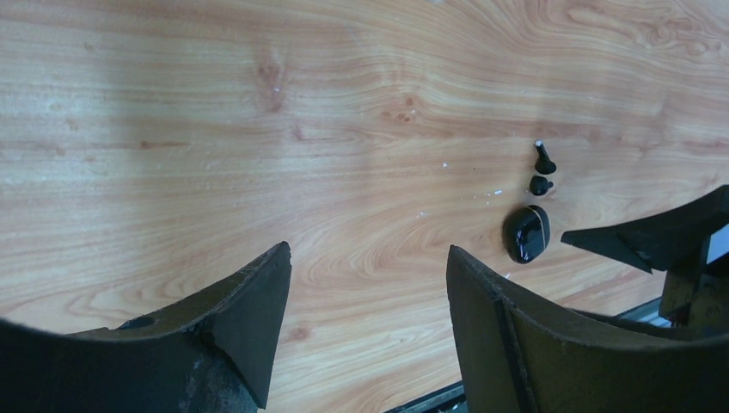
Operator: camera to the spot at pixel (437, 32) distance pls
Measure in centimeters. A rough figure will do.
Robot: 24 cm
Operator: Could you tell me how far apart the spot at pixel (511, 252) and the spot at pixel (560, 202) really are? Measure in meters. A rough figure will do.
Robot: 0.08 m
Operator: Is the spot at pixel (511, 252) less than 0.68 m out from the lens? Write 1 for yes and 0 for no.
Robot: 1
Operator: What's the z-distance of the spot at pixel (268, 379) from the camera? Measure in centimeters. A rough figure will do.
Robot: 12 cm
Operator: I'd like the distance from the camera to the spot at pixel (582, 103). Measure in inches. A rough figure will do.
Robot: 13 in
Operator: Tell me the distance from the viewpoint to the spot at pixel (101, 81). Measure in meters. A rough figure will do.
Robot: 0.16 m
